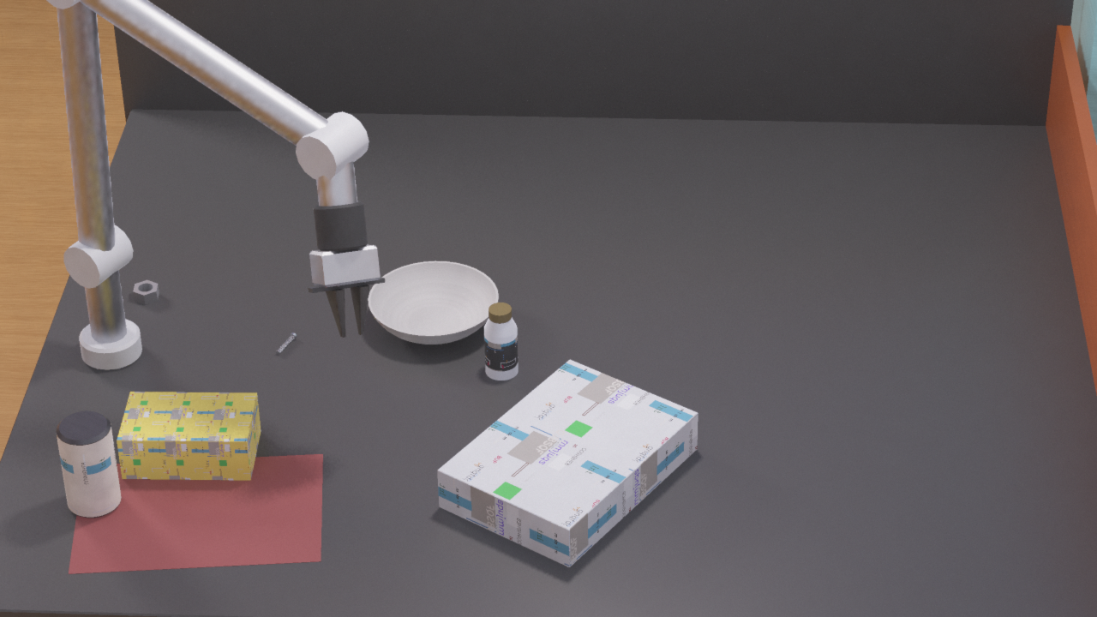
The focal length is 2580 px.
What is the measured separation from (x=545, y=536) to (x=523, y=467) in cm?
10.6

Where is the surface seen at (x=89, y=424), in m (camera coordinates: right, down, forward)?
(-0.558, 0.141, 3.132)

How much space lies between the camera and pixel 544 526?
3.079m

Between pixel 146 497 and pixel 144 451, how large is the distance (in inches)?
2.27

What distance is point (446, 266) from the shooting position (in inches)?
139.68

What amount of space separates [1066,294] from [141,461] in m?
1.279

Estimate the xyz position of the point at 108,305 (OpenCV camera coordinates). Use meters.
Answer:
(-0.578, -0.004, 3.386)

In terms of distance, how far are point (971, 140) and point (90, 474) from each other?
1.476 m

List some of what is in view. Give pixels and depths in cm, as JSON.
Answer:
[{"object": "nut", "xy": [146, 292], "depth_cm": 354.6}, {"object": "box", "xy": [189, 435], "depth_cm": 320.7}]

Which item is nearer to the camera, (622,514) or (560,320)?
(622,514)

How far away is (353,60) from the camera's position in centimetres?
390.9

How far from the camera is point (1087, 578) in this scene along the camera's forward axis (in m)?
3.061

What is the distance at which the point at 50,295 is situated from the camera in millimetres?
4709

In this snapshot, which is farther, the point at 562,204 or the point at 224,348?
the point at 562,204

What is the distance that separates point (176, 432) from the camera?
3214 mm

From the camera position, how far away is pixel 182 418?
323.6 centimetres

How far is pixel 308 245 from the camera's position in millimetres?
3666

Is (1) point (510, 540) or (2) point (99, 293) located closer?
(1) point (510, 540)
